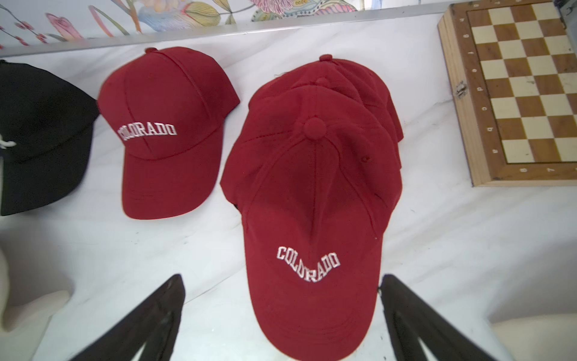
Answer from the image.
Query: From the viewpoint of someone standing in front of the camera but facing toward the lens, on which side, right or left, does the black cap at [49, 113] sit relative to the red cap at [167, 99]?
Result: Right.
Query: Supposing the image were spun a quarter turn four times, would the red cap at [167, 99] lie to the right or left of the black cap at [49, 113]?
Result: Right.
